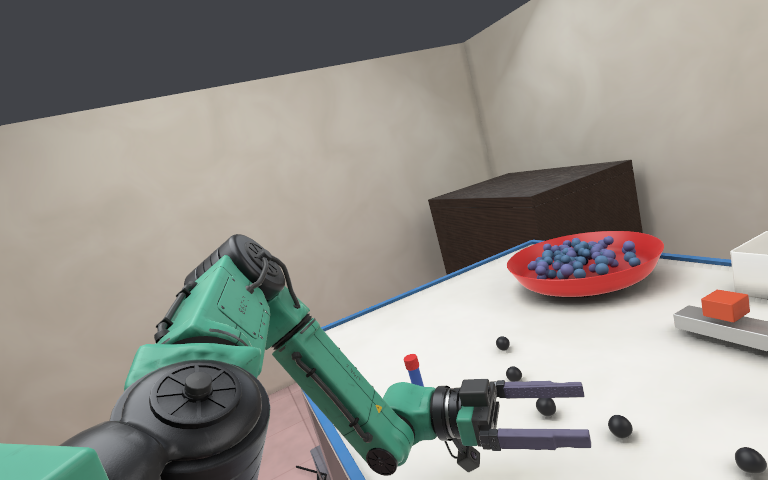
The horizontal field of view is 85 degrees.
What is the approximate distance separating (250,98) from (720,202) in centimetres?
243.1

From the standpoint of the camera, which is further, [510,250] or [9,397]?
[9,397]

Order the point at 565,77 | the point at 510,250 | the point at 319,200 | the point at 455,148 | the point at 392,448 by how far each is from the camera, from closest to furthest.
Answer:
the point at 392,448
the point at 510,250
the point at 565,77
the point at 319,200
the point at 455,148

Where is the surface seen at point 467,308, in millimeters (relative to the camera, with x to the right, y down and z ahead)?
(245, 201, 1226)

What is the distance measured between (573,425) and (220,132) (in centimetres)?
231.2

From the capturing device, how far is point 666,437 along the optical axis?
0.597m

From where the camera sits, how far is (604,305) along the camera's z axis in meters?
1.022

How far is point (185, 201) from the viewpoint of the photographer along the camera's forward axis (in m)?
2.347

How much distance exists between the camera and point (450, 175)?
118.76 inches

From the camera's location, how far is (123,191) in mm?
2225

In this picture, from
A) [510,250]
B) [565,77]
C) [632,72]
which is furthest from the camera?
[565,77]

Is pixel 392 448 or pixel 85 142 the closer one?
pixel 392 448

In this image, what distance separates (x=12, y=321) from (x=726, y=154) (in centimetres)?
339.2

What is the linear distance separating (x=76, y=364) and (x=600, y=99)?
121.36 inches

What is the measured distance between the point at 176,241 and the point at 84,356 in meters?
0.752

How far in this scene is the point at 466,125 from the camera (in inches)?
119.64

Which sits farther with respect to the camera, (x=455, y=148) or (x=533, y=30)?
(x=455, y=148)

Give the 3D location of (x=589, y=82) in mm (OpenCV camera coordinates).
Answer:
(1086, -832, 2204)

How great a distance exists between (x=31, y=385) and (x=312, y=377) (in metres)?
2.432

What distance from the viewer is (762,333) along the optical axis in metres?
0.691

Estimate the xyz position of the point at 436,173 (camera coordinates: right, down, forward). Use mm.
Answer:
(374, -473, 2970)

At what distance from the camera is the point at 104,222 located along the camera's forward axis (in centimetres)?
220.2

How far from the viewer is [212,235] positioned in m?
2.415
